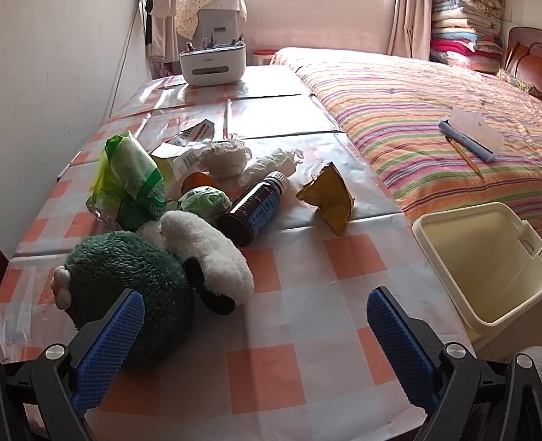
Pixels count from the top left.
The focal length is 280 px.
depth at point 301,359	212 millimeters
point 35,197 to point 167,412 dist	688 millimeters
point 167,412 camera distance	174 millimeters
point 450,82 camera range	983 millimeters
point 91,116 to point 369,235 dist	1018 millimeters
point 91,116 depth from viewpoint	843 millimeters
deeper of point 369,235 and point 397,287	point 369,235
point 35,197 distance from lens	550 millimeters
